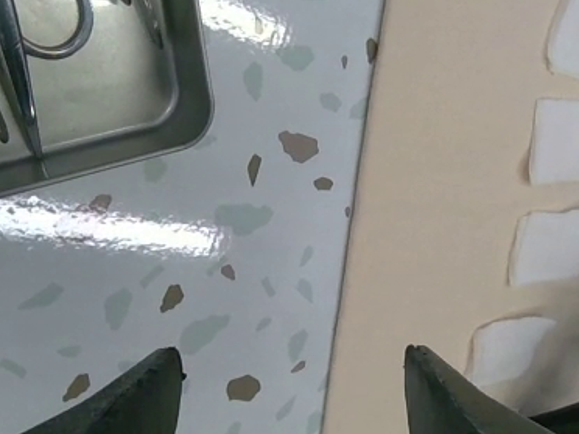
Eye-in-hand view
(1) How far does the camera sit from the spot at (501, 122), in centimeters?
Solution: 30.9 centimeters
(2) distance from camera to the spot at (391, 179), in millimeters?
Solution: 281 millimeters
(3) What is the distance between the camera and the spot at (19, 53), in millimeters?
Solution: 181 millimeters
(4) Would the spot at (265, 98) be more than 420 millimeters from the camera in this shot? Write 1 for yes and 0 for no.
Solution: 0
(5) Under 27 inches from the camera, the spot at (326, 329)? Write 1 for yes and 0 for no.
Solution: 1
